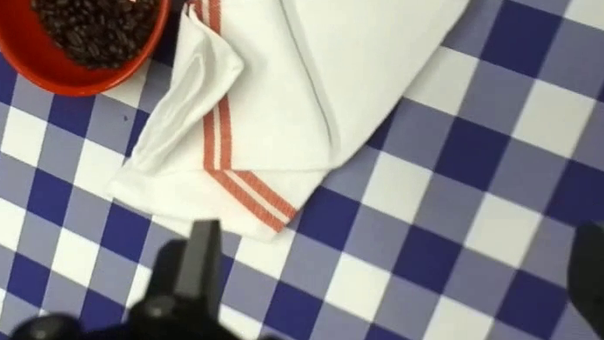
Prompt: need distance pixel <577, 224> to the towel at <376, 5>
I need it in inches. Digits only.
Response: 8.4

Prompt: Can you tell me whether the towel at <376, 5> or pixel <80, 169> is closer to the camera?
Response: towel at <376, 5>

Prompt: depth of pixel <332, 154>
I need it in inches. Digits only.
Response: 19.3

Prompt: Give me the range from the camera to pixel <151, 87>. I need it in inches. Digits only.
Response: 20.7

